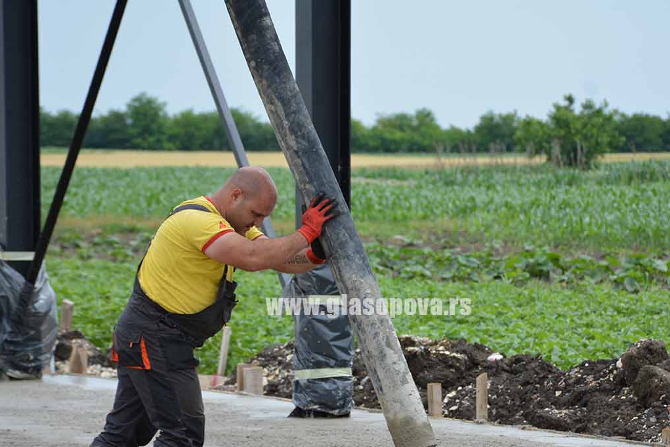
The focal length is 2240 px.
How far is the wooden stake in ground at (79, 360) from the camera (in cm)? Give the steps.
Edge pixels: (79, 342), (77, 374)
Actual span ≈ 34.2 cm
Apparent span = √((79 - 77)² + (374 - 342)²) = 32 px
Distance from the camera = focal length × actual span / apparent span = 2240 × 34.2 / 32 = 2394.0 cm
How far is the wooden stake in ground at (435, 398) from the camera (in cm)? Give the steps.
Edge pixels: (434, 383), (436, 417)
Actual span ≈ 28.1 cm
Apparent span = √((436 - 434)² + (417 - 383)²) = 34 px
Distance from the camera = focal length × actual span / apparent span = 2240 × 28.1 / 34 = 1851.3 cm
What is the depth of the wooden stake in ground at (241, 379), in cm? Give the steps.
Edge pixels: (246, 362), (237, 391)
Actual span ≈ 28.0 cm
Apparent span = √((246 - 237)² + (391 - 362)²) = 30 px
Distance from the camera = focal length × actual span / apparent span = 2240 × 28.0 / 30 = 2090.7 cm
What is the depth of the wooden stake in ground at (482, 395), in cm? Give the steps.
Edge pixels: (482, 373), (481, 422)
Actual span ≈ 39.2 cm
Apparent span = √((482 - 481)² + (422 - 373)²) = 49 px
Distance from the camera = focal length × actual span / apparent span = 2240 × 39.2 / 49 = 1792.0 cm
